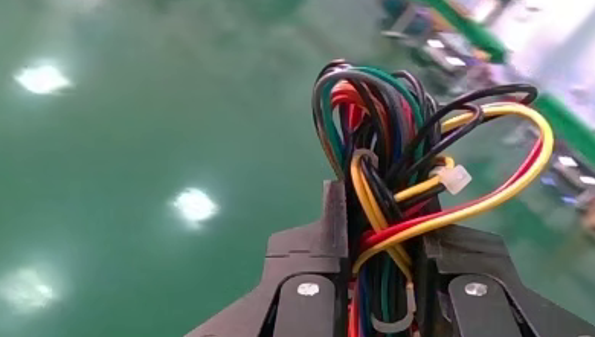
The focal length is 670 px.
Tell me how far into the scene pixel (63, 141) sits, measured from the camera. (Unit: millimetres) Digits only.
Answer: 1970
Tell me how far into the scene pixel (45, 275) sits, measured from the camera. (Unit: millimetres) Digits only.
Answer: 1581
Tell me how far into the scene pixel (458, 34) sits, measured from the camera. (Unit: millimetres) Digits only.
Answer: 4034
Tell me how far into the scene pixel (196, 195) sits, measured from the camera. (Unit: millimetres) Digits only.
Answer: 2099
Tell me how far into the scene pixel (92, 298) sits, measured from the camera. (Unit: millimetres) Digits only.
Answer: 1598
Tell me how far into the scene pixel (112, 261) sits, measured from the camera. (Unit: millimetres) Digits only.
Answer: 1721
